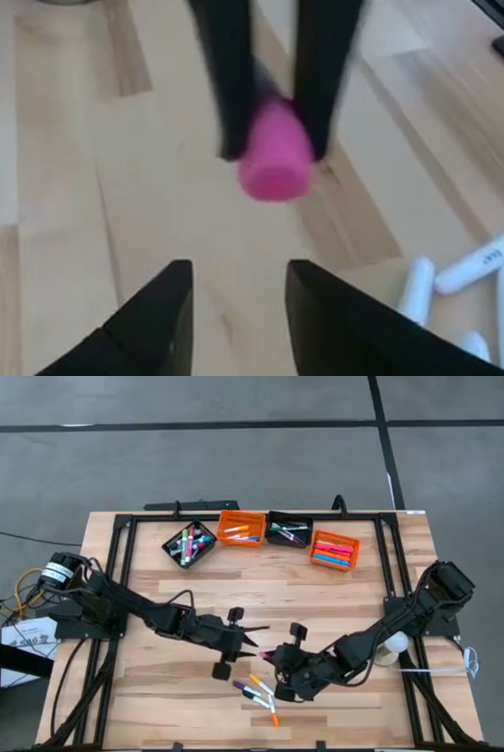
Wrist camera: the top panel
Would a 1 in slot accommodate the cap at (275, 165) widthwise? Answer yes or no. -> yes
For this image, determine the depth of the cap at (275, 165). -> That's 9.8 cm.
